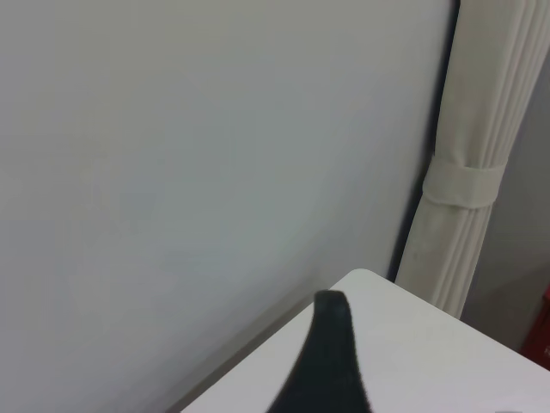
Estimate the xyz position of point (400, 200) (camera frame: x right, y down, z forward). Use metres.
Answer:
(0.261, -0.028, 1.154)

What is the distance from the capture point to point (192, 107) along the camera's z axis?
0.53 metres

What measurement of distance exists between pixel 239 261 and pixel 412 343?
28.3 centimetres

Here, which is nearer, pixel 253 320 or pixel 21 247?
pixel 21 247

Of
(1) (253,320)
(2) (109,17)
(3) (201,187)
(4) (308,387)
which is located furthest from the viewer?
(1) (253,320)

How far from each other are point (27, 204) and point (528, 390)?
26.17 inches

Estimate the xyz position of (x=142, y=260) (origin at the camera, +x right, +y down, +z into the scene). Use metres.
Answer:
(-0.150, 0.052, 0.572)

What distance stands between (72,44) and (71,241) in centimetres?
17.7

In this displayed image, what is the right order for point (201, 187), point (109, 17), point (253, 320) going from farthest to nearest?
point (253, 320) > point (201, 187) > point (109, 17)

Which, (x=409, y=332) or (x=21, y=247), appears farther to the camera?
(x=409, y=332)

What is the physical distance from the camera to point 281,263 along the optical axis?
32.96 inches

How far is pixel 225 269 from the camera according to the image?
2.348 ft

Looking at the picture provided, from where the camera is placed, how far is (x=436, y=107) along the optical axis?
43.03 inches

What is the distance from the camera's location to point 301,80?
66.7 cm

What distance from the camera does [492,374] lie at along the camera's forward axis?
0.74 metres

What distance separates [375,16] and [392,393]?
0.52m

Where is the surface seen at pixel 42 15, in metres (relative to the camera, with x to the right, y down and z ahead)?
(-0.170, -0.141, 0.380)

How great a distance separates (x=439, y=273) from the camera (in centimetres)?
122.8

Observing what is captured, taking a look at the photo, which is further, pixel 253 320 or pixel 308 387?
pixel 253 320

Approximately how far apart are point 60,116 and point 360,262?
797mm

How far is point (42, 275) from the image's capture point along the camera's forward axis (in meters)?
0.48

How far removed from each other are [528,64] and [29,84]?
0.93 meters

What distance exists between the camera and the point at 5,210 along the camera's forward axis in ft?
1.38
